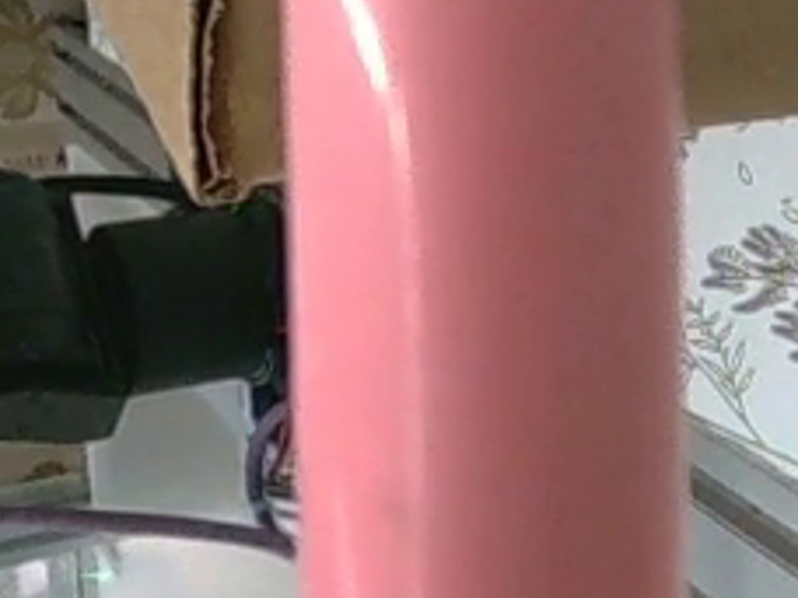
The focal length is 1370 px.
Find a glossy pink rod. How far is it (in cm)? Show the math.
Pixel: (484, 68)
Edge pixels: (296, 318), (678, 311)
Apparent size = sqrt((678 - 296)^2 + (318 - 311)^2) = 382 px
Real size ≈ 1.3 cm
Depth = focal length * real size / apparent size = 1370 * 1.3 / 382 = 4.7 cm
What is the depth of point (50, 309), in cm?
42.4
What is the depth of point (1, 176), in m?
0.441
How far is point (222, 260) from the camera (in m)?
0.470
